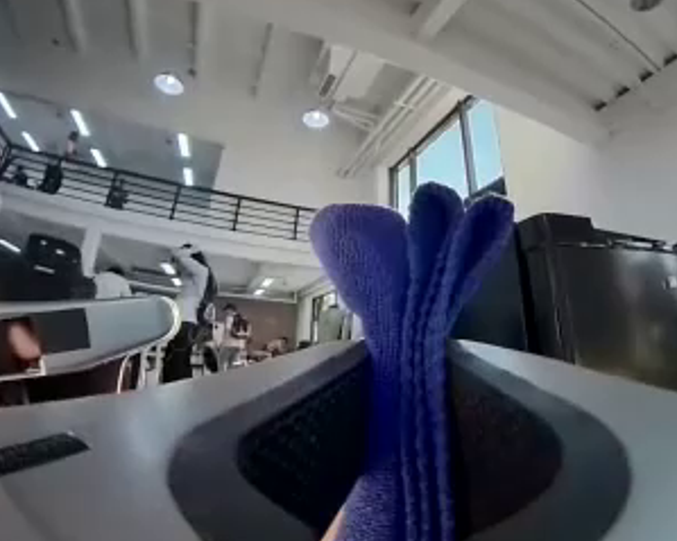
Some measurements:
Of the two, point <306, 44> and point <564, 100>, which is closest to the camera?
Point <564, 100>.

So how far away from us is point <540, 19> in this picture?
1.48 m.

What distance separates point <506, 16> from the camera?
1.52 m.

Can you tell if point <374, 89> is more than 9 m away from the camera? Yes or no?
No.

